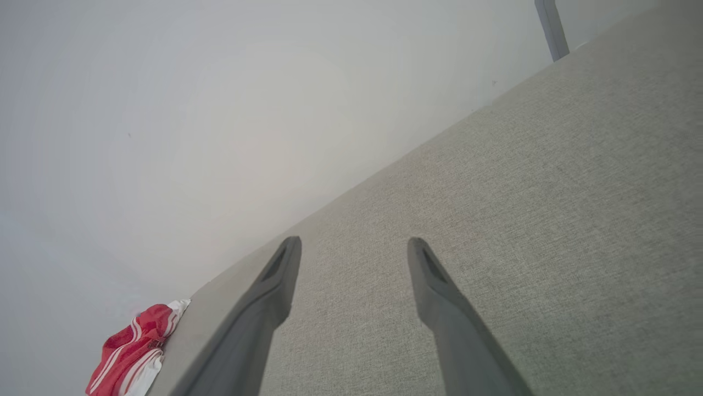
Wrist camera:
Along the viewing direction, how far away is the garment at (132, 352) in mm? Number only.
446
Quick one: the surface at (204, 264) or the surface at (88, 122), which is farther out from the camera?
surface at (204, 264)
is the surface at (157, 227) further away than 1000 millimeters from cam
No.
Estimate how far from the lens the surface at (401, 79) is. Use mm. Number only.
489
